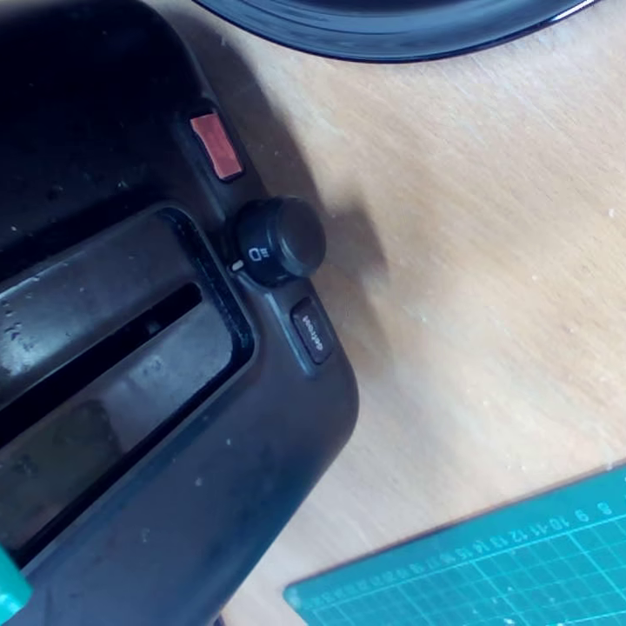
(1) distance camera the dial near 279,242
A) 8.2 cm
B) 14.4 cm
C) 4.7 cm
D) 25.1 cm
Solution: D
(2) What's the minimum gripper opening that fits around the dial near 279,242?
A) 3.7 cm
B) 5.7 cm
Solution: A
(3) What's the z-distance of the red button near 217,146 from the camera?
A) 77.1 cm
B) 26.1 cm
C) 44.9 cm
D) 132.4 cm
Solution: B
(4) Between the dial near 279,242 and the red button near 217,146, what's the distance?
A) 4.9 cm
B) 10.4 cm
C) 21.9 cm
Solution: A
